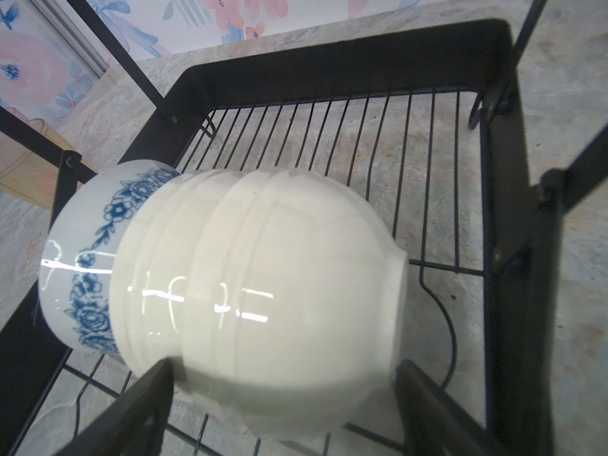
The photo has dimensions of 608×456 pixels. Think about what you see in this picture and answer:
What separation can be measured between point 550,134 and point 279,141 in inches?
8.69

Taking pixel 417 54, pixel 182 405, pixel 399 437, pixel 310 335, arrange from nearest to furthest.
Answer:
1. pixel 310 335
2. pixel 399 437
3. pixel 182 405
4. pixel 417 54

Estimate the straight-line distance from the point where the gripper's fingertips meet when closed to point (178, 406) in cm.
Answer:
13.5

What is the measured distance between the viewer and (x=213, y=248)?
0.274 ft

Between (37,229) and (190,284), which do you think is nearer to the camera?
(190,284)

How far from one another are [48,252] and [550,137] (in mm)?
321

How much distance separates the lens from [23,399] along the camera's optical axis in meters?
0.164

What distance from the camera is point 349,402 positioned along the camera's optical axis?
0.082 m

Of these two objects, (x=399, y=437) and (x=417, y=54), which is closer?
(x=399, y=437)

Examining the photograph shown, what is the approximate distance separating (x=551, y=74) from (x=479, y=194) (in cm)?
13.1

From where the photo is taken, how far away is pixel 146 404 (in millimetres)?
72

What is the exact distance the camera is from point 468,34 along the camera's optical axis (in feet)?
0.635

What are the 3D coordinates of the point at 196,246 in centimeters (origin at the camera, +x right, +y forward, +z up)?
(-3.8, 8.6, -0.6)

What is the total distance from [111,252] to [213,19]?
485mm

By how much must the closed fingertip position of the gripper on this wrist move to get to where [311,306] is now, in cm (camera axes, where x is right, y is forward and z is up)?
(1.0, -1.7, 2.8)

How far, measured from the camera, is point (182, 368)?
0.274 feet

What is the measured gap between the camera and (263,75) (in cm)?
25.4

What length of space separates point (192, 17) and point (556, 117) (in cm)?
52.6

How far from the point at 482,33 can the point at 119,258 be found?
10.20 inches

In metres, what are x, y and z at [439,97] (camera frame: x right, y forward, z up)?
(0.123, 0.245, 0.113)

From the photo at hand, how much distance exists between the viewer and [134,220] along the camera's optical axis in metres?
0.096

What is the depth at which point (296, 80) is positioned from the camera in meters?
0.248

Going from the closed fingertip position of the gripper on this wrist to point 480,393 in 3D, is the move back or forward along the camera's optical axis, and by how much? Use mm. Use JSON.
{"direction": "forward", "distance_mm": 52}

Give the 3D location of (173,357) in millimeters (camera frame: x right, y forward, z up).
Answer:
(-45, 84, -41)

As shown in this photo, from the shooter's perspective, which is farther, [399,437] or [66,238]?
[399,437]

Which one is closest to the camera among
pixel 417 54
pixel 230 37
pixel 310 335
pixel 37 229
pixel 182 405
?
pixel 310 335

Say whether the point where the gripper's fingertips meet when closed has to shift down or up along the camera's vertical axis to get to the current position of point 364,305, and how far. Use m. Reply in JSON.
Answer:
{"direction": "up", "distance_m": 0.028}
